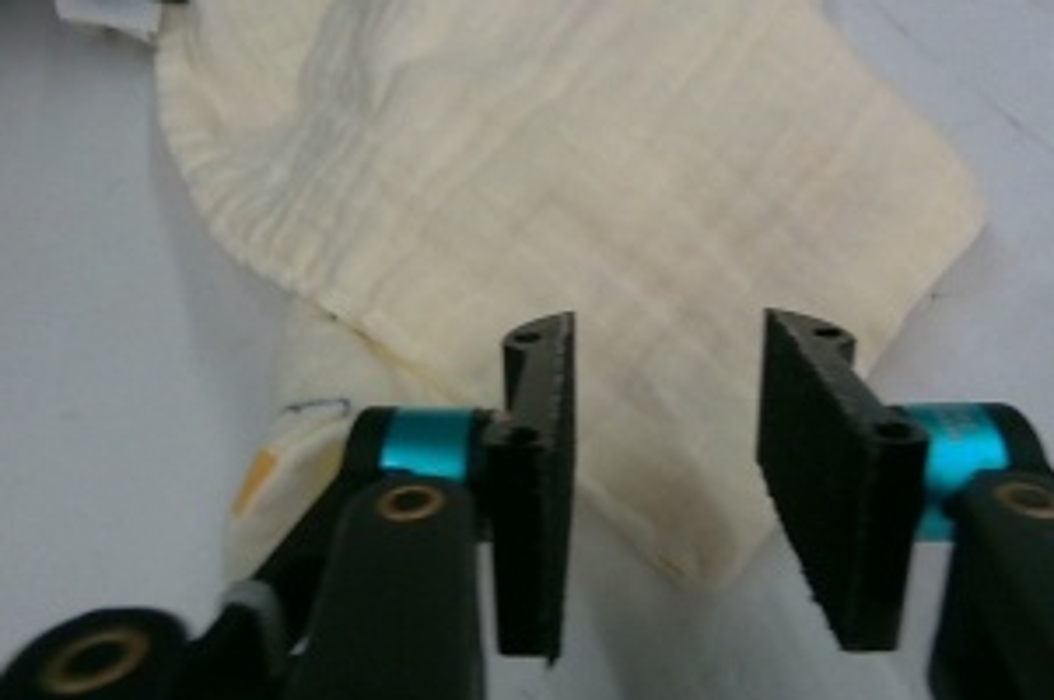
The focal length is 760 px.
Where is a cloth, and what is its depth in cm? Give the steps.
Location: (583, 141)
Endpoints: (232, 253), (961, 253)
Size in the image = 961 - 232 = 729 px
Real size ≈ 16.3 cm
Distance = focal length × real size / size in the image = 760 × 16.3 / 729 = 17.0 cm
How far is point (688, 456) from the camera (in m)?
0.136
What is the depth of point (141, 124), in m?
0.226
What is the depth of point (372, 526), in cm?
6.5
